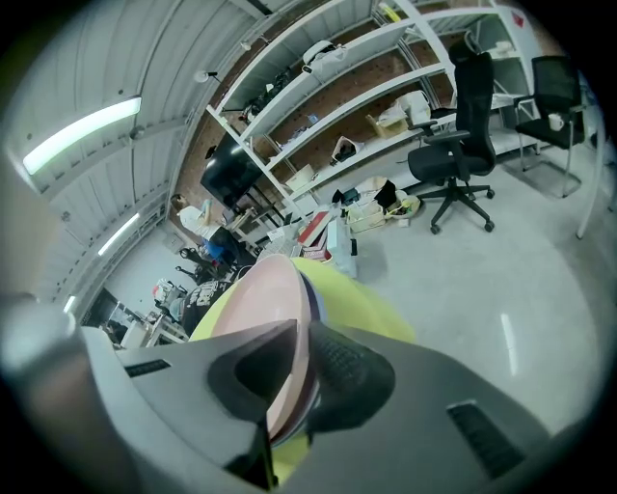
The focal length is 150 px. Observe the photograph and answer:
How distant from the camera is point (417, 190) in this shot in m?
1.159

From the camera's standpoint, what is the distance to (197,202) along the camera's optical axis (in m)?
2.970

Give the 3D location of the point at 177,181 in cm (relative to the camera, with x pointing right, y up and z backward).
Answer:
(-308.9, 166.1, -266.4)

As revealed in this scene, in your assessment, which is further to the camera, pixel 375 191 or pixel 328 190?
pixel 328 190

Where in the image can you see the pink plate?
[271,300]

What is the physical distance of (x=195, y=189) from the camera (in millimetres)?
2709

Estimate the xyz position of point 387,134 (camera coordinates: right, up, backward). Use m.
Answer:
(0.684, 0.968, -0.933)

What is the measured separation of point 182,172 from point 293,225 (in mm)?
3055

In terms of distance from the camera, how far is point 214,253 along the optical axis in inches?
83.88

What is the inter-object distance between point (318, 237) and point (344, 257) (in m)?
0.232

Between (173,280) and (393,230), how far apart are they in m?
5.660

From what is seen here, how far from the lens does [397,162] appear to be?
1476mm

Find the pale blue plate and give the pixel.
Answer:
(311, 291)

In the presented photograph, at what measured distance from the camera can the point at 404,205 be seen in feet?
3.628

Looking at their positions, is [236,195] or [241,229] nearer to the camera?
[236,195]

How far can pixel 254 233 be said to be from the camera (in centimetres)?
310.7

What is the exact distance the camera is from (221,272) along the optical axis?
2237 mm

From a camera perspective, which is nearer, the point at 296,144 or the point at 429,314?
the point at 429,314

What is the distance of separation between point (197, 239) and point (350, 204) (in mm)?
4933
